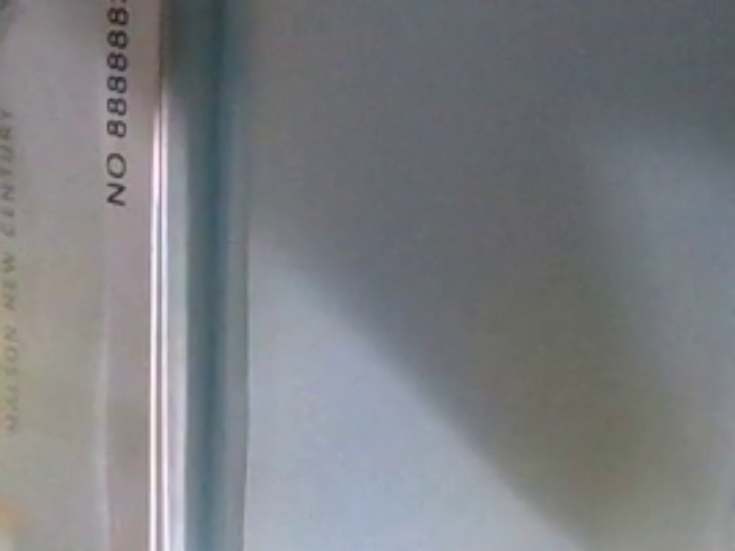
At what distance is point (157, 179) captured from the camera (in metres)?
0.12

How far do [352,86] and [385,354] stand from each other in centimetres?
2.6

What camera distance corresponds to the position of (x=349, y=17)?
0.10 metres

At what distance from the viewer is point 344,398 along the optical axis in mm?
109

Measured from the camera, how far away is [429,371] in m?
0.10

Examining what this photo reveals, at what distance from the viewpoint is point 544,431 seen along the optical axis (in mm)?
100

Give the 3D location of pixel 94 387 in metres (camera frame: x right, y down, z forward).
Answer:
(-0.031, 0.013, 0.124)

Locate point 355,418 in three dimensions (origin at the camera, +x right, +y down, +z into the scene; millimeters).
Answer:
(-1, 14, 109)

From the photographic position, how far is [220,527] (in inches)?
4.78

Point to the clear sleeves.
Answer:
(514, 305)

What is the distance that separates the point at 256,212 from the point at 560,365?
0.115 ft

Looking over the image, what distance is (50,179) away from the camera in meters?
0.12

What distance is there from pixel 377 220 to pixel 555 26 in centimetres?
2.5

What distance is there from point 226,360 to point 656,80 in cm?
5.5

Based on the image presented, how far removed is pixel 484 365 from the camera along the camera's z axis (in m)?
0.10
